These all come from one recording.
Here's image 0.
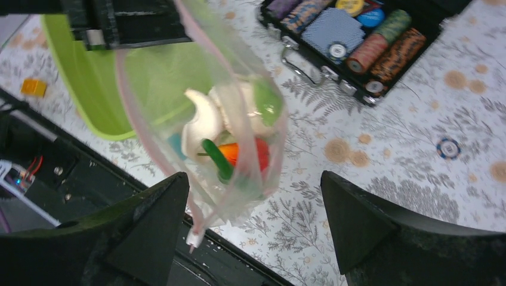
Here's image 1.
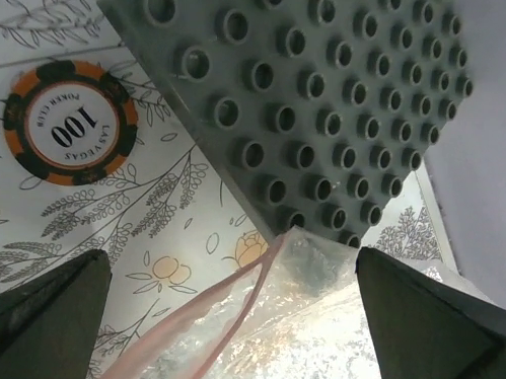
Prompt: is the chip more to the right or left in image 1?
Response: Left

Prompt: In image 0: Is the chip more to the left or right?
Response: Right

